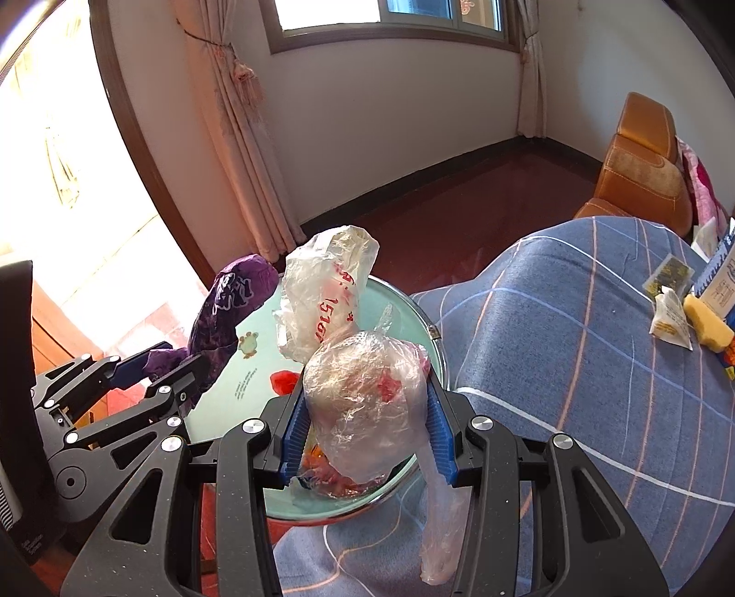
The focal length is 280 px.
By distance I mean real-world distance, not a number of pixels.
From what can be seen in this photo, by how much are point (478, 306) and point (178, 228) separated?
1.028m

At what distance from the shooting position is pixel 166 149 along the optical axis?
2.145 ft

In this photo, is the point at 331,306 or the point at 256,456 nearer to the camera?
the point at 256,456

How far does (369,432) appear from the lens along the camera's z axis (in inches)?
3.60

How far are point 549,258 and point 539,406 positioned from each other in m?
0.144

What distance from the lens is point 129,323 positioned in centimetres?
114.0

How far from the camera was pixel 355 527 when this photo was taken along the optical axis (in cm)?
18.2

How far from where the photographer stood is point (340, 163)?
3.717ft

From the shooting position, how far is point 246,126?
0.691 m

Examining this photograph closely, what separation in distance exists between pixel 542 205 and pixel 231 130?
5.237 ft

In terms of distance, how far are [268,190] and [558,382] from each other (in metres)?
0.940

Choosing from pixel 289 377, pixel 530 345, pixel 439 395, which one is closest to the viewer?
pixel 439 395

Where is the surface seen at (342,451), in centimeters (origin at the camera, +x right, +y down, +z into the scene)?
(-0.8, 5.4, 9.2)

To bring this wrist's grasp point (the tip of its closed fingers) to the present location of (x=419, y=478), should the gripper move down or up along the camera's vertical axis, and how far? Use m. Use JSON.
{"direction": "down", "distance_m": 0.076}

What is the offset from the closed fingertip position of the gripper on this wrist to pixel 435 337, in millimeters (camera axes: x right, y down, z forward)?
(52, -10, 74)

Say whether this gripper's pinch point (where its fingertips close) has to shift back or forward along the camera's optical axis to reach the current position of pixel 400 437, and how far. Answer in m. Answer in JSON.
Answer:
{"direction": "back", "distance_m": 0.036}

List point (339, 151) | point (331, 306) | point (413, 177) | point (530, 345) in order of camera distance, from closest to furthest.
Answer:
point (331, 306)
point (530, 345)
point (339, 151)
point (413, 177)

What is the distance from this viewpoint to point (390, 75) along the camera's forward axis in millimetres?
968

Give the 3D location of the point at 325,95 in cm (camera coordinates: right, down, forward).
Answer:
(-14.7, -80.2, 88.7)

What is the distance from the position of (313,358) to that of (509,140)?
2.409 m

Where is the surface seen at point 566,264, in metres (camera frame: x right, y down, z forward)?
(0.188, -0.034, 0.213)

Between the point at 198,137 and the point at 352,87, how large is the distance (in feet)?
2.106

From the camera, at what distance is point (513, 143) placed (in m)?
1.792

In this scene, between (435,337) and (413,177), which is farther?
(413,177)

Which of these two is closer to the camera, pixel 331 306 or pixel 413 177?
pixel 331 306

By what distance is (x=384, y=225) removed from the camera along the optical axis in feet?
4.361

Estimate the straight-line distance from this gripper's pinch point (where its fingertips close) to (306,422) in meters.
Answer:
0.042
